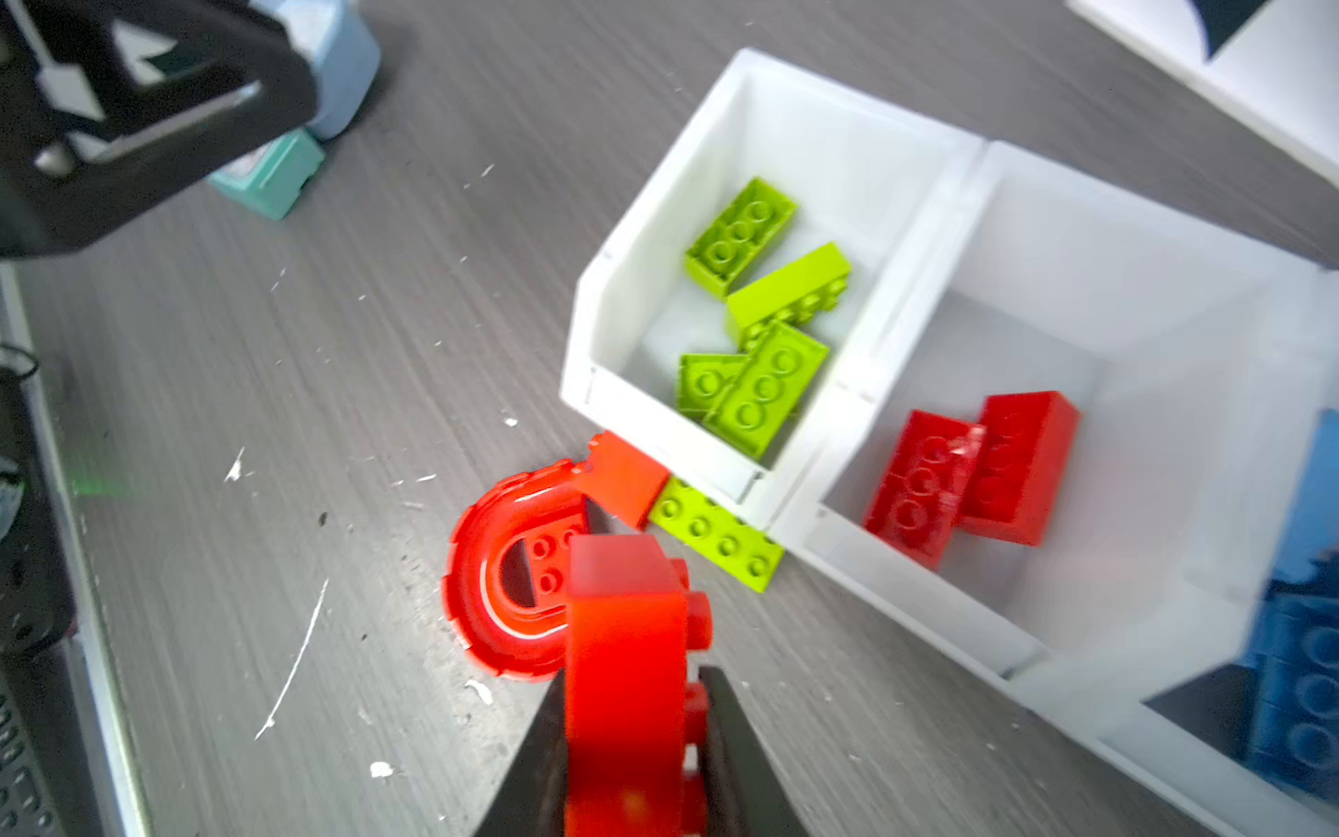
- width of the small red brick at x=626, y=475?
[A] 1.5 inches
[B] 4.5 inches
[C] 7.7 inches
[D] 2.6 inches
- A
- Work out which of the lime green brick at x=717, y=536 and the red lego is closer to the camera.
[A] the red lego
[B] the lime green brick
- A
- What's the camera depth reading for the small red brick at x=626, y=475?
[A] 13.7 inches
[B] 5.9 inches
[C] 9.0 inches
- C
